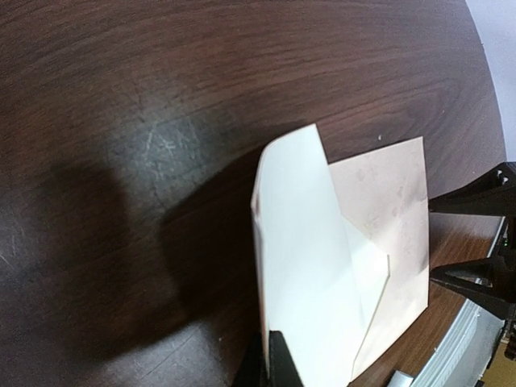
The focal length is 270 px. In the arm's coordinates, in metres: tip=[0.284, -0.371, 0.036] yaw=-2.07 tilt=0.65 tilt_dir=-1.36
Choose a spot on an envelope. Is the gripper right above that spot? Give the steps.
Envelope: pixel (341, 227)
Where the gripper would land: (235, 314)
Offset right in the image ~ 0.063 m
Offset up in the image ~ 0.038 m
Image right, in the arm's axes = (cos(yaw), sin(yaw)) = (cos(-2.07), sin(-2.07)) = (-0.479, -0.878)
Image up, in the arm's axes = (-sin(yaw), cos(yaw)) = (0.878, -0.479)
Move = offset right * image right + offset up * image up = 0.063 * (-0.479, -0.878) + 0.038 * (0.878, -0.479) = (0.003, -0.074) m
Goal = tip + move = (0.284, -0.371) + (0.003, -0.074) = (0.287, -0.445) m
Length of the move = sqrt(0.003**2 + (-0.074)**2) = 0.074 m
Lined up (within 0.02 m)? 0.074 >= 0.02, so no
